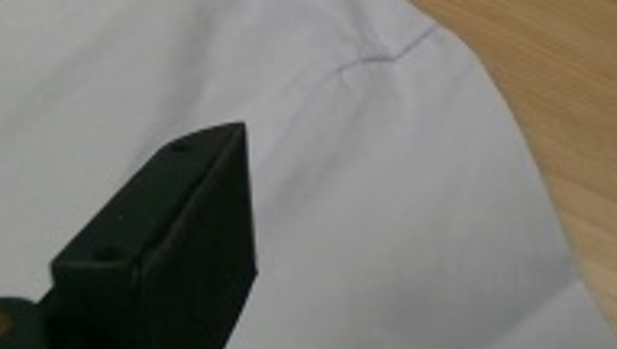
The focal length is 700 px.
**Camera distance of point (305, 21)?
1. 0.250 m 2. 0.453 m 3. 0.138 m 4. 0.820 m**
1. 0.250 m

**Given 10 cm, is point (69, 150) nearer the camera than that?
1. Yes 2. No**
2. No

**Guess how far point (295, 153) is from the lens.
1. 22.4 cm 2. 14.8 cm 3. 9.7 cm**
1. 22.4 cm

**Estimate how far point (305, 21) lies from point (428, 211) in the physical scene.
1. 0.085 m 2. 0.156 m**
1. 0.085 m

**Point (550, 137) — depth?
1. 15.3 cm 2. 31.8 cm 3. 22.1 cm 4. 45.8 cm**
3. 22.1 cm

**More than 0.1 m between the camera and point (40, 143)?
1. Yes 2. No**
1. Yes

